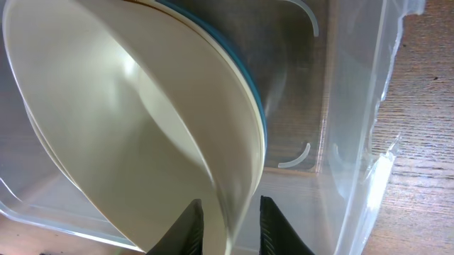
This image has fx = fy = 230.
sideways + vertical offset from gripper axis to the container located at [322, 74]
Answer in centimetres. right 7.4 / up 3.5
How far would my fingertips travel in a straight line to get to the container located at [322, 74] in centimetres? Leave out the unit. 13.4
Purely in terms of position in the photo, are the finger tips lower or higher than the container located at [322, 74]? lower
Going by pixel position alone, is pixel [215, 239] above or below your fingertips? below
